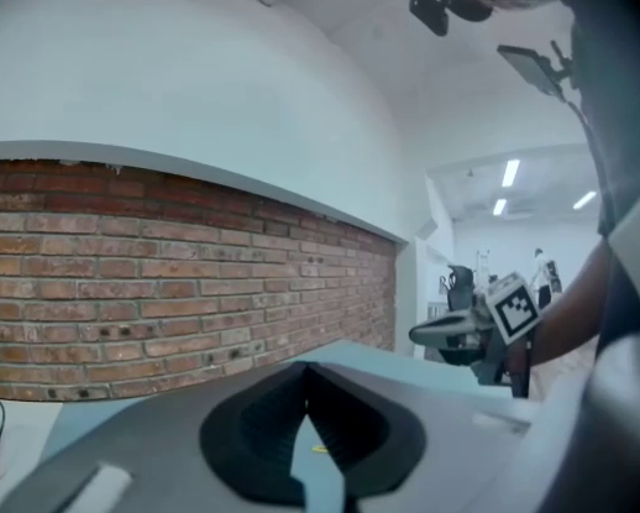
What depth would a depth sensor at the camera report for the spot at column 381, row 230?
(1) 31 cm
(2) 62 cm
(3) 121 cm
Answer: 3
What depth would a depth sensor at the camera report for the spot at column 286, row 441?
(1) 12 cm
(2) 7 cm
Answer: 2
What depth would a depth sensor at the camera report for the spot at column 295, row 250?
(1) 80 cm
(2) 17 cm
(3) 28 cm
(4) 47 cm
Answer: 1
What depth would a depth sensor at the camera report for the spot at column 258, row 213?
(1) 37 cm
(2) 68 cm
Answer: 2
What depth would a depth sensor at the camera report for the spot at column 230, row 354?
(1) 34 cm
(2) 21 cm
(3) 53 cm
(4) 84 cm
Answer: 3
